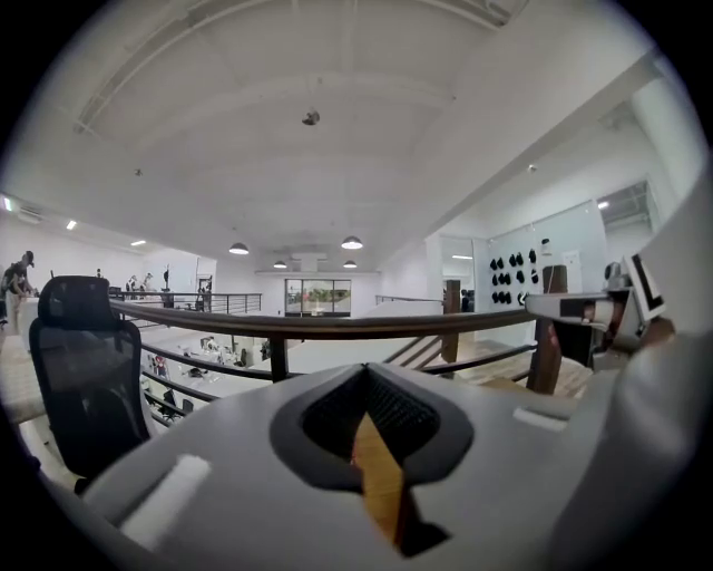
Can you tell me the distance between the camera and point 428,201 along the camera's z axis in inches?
96.06

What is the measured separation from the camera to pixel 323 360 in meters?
1.805

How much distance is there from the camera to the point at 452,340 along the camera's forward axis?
196.2 cm

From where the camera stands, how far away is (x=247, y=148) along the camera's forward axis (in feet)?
6.383

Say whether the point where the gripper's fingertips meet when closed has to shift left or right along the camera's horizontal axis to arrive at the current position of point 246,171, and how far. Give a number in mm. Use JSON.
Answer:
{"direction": "left", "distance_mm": 2058}

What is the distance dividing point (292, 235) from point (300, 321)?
16.379 feet

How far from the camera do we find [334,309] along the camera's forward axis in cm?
593.9

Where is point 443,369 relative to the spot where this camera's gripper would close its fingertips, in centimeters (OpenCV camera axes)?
(34.6, 30.4, 49.6)

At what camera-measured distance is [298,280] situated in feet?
19.154

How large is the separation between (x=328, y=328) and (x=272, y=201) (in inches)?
153.36

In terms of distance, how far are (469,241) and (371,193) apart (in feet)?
8.064

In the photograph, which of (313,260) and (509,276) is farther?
(313,260)

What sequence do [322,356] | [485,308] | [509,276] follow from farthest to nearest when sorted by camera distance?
1. [485,308]
2. [509,276]
3. [322,356]

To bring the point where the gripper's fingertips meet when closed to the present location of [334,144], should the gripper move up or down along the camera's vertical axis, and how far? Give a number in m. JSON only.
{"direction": "up", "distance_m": 2.271}

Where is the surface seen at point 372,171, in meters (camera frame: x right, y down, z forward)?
(0.267, -2.134, 2.812)

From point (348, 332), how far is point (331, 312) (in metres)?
5.507

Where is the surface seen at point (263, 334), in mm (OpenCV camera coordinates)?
(-341, 181, 541)

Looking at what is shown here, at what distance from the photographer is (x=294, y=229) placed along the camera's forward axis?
458.2cm

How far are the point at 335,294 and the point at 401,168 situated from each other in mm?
4437

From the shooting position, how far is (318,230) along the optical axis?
4.750m

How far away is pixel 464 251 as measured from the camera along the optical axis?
3.394 m

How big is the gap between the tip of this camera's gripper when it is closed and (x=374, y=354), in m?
2.008

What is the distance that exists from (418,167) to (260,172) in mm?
2931

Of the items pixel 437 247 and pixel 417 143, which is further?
pixel 437 247

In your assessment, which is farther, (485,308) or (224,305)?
(224,305)

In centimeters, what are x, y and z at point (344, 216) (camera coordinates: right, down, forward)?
(-36.2, -176.6, 422.3)

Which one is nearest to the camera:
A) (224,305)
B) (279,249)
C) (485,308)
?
(485,308)
